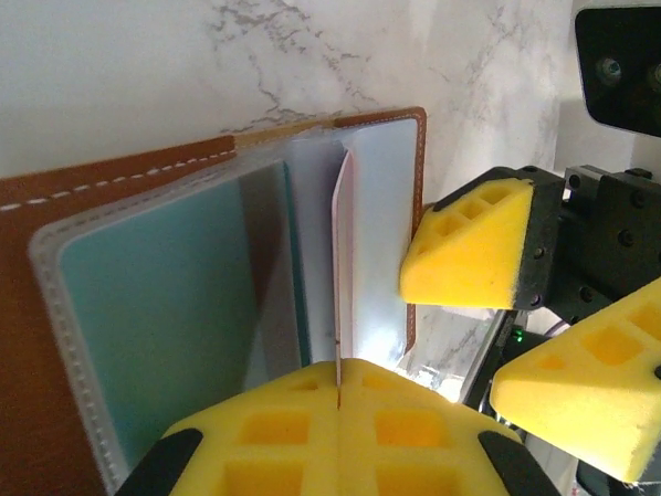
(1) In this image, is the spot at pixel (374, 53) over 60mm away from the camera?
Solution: Yes
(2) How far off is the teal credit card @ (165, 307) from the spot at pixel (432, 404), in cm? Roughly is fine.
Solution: About 5cm
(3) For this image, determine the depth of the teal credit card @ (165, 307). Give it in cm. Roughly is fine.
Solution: About 8cm
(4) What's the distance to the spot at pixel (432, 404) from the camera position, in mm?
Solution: About 71mm
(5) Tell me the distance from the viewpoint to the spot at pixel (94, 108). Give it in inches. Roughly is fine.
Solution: About 3in
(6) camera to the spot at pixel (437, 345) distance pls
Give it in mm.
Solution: About 244mm
